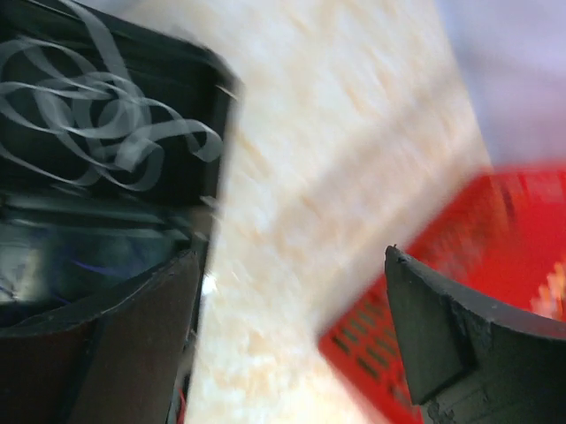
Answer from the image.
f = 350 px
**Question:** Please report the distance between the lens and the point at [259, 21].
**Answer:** 32.8 cm

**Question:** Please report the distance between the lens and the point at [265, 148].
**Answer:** 35.4 cm

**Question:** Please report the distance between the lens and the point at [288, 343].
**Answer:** 41.1 cm

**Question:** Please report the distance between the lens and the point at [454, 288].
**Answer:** 9.7 cm

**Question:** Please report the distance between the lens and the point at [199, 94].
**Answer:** 30.4 cm

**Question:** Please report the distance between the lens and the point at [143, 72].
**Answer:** 28.0 cm

